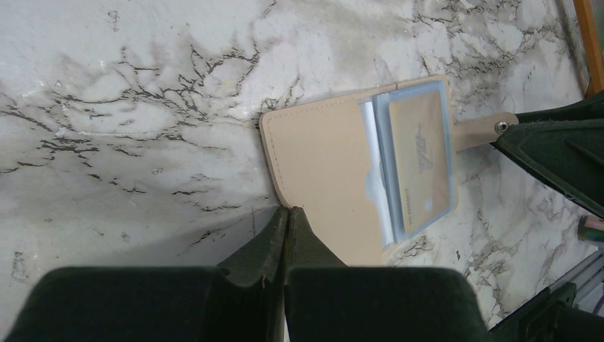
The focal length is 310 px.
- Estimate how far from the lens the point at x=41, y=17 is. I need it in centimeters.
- 9.5 cm
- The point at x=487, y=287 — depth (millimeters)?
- 302 mm
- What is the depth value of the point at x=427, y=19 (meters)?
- 0.213 m
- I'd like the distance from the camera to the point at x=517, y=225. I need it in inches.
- 13.2 in
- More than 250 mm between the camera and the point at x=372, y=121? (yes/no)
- No
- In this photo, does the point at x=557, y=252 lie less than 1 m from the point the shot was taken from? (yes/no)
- Yes
